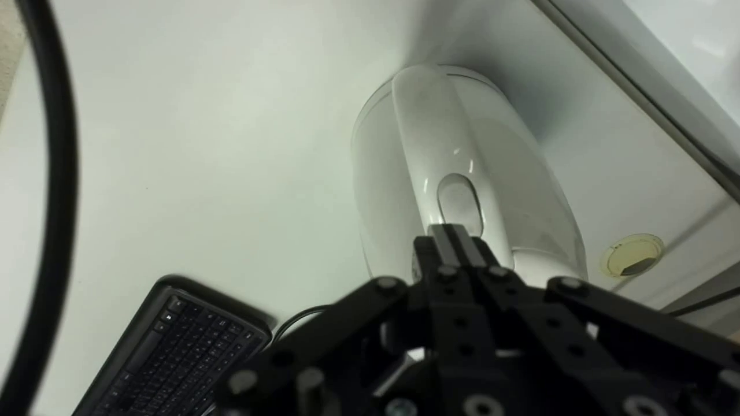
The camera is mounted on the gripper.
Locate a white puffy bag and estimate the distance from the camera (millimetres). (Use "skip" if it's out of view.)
skip

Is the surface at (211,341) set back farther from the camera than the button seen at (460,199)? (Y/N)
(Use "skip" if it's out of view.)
Y

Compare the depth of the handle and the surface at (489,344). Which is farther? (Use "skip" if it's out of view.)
handle

